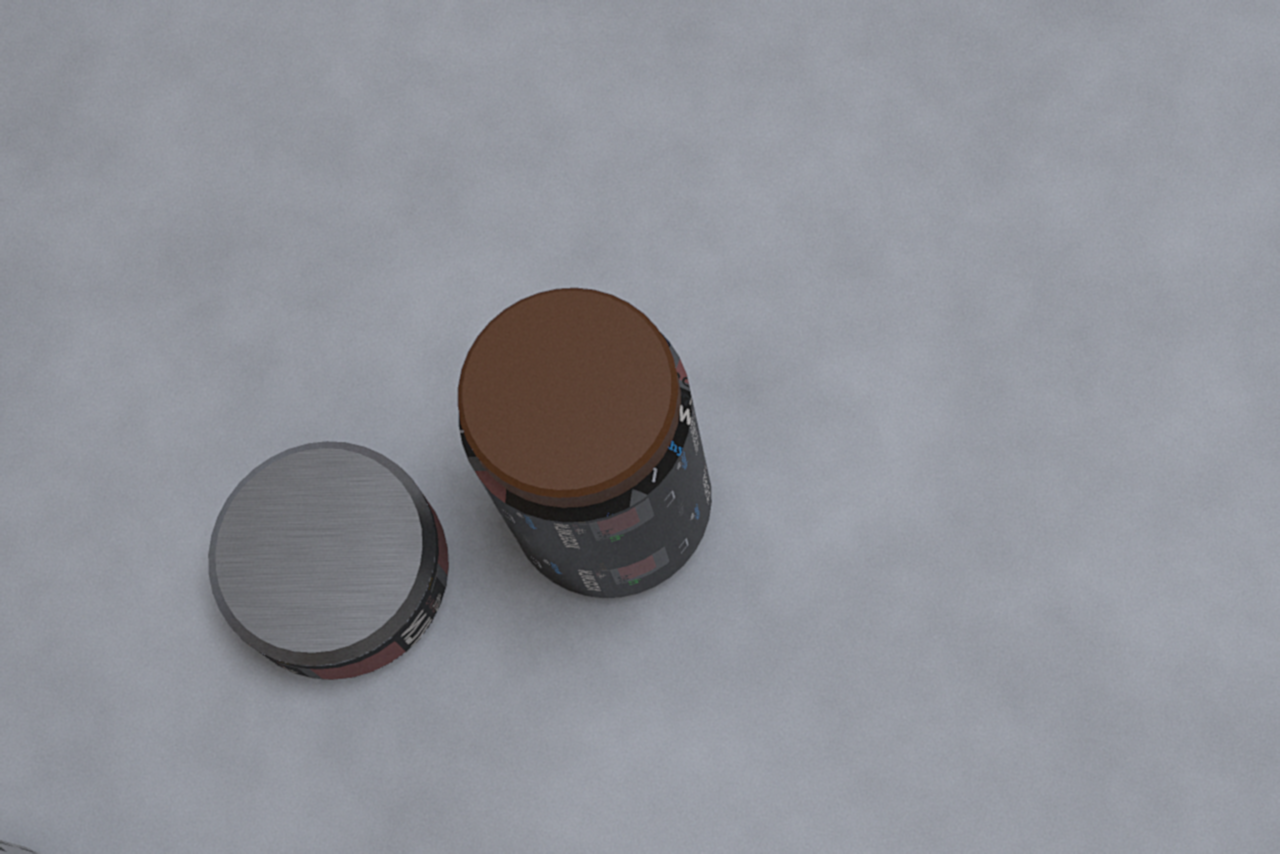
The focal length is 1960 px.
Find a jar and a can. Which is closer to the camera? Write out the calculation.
Jar: at (586, 440), depth ≈ 61.6 cm
Can: at (328, 560), depth ≈ 71.4 cm
Depths: 61.6 < 71.4
Closer to the camera: jar
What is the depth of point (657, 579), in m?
0.722
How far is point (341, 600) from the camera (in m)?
0.709
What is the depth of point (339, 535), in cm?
71.7
